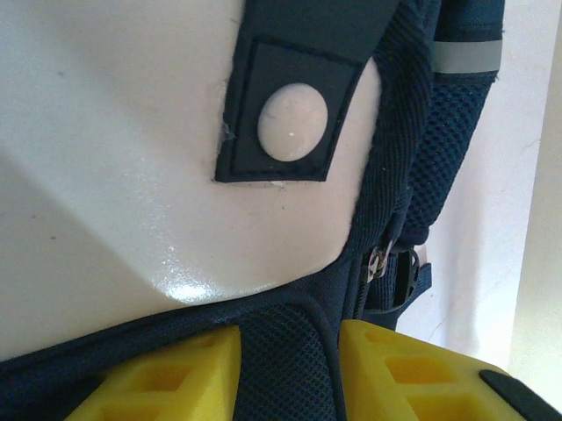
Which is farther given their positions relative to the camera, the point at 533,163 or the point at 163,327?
the point at 533,163

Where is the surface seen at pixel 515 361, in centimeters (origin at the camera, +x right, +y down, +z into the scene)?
(38.4, 25.0, 56.1)

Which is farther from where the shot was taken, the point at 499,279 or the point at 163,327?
the point at 499,279

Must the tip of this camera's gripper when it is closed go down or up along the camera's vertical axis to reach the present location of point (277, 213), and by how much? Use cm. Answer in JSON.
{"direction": "up", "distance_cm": 3.4}

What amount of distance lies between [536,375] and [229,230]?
680mm

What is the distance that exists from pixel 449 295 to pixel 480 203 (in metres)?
0.102

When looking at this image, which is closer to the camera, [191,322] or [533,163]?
[191,322]

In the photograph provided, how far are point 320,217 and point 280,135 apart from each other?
0.026 m

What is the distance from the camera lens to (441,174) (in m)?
0.125

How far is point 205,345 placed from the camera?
75mm

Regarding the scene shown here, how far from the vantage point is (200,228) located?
6.5cm

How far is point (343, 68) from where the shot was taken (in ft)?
0.227

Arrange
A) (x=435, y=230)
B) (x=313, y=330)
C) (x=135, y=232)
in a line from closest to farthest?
(x=135, y=232), (x=313, y=330), (x=435, y=230)

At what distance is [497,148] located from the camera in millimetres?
364

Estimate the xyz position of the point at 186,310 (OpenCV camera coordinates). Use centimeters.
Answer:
(-1.9, 2.0, 6.9)

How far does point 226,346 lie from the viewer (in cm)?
7.6

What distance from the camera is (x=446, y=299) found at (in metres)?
0.338

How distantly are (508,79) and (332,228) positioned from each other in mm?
380

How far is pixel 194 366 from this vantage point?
6.7 centimetres

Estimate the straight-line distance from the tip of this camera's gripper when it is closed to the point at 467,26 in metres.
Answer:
0.108

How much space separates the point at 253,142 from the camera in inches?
2.56

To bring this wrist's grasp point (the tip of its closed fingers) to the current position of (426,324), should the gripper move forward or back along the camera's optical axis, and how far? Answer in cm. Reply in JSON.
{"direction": "forward", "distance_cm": 22.5}

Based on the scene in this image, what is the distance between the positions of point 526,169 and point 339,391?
0.458 metres

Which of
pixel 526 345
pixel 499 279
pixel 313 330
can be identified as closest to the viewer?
pixel 313 330

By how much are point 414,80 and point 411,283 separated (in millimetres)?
86

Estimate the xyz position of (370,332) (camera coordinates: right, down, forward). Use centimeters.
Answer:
(2.1, 2.9, 8.1)

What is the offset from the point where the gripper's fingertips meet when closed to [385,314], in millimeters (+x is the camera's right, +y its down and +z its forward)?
(40, 7, 43)
